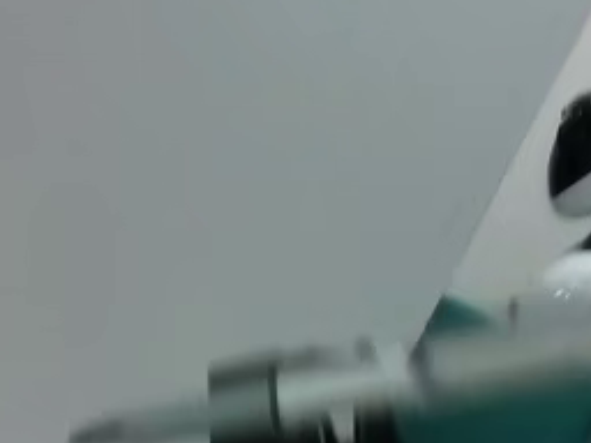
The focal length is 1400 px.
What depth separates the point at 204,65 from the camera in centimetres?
82.3

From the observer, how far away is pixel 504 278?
233.9 cm

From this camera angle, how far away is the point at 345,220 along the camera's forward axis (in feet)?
2.715

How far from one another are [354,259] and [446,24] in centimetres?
14.3

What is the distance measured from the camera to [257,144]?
0.825 m

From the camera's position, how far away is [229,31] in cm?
82.1

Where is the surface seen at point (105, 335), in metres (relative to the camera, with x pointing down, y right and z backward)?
(0.068, -0.114, -0.832)

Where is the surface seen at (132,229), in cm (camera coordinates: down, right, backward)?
(0.4, -9.6, -82.9)

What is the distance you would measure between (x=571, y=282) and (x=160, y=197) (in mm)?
1339

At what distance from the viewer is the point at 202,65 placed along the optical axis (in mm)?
823

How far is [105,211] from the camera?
829 millimetres

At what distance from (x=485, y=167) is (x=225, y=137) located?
0.151 meters

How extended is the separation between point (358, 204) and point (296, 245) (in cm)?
4.3

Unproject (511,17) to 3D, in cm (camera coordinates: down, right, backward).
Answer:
(-11.4, 12.0, -81.9)

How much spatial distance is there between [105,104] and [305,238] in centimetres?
14.1

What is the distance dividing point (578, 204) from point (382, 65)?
1417 millimetres

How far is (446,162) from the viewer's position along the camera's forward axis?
0.826m

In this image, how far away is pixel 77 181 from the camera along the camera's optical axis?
32.60 inches
